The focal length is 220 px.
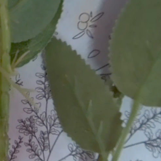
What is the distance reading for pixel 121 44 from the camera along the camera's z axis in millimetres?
115

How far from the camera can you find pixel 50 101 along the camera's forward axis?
0.122 m

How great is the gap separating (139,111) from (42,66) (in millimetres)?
54

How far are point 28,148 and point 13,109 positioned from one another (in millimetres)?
21

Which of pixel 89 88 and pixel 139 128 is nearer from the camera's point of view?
pixel 89 88

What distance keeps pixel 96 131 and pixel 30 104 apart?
0.112 feet

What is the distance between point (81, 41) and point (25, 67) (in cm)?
3.2

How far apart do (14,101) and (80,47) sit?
1.73 inches

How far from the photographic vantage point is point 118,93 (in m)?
0.119

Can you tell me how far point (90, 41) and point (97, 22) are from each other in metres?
0.010

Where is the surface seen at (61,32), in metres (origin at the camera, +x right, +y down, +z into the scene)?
(-0.011, -0.024, 0.125)

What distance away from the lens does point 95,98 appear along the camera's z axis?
0.113 meters

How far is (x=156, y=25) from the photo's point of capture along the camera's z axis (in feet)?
0.378

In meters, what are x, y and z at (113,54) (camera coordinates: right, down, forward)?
(0.013, -0.011, 0.115)

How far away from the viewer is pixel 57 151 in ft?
0.401

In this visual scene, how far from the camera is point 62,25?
0.125 meters

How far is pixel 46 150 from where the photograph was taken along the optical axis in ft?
0.396

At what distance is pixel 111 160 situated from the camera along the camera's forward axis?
0.109 meters

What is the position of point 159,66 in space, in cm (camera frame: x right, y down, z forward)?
(3.1, -0.5, 11.6)
